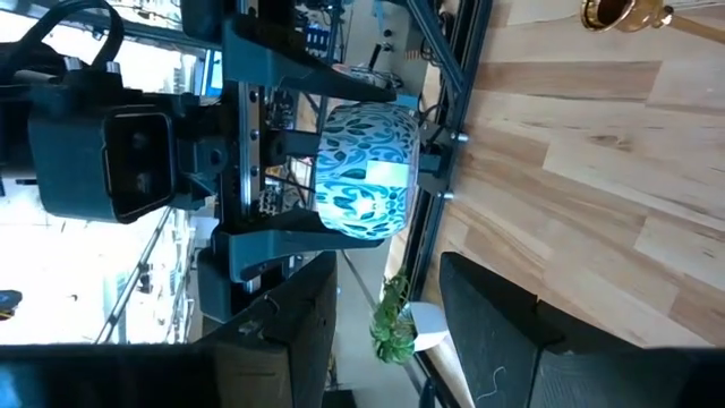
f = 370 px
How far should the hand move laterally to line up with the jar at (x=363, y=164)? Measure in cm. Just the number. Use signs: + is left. 1.1
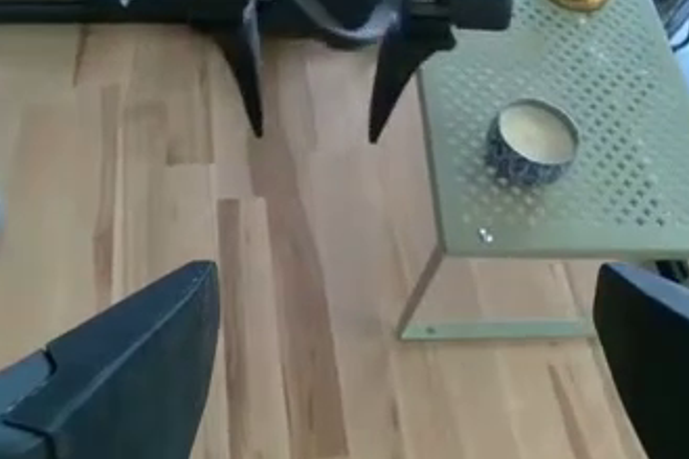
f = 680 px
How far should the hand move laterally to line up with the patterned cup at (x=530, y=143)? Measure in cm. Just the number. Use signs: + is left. -11.0
